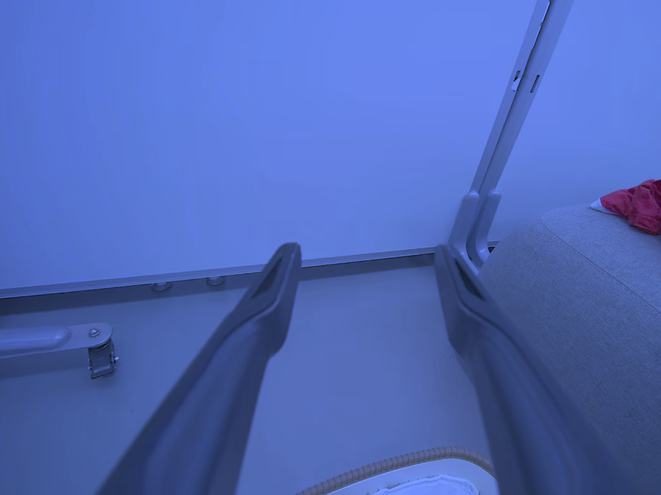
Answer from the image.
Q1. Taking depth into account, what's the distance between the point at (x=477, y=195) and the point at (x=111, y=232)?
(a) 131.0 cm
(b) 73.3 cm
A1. (b)

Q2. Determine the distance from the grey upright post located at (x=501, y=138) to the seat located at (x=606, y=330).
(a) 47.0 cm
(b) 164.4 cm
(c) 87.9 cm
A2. (a)

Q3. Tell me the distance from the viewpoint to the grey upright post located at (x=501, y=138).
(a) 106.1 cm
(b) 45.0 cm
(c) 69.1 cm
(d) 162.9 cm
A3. (c)

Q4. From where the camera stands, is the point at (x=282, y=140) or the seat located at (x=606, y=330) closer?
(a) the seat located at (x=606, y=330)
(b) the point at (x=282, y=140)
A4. (a)

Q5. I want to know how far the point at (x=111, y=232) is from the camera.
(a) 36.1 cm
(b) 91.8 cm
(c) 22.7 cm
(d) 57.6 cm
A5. (d)

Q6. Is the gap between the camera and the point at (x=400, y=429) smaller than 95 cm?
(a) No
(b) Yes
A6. (b)

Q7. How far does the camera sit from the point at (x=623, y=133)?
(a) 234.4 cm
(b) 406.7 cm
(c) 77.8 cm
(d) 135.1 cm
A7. (c)

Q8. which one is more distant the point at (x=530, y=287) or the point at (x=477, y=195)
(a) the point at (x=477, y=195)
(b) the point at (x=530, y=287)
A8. (a)

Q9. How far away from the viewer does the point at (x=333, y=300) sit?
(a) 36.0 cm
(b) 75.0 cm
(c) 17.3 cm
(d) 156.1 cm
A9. (b)

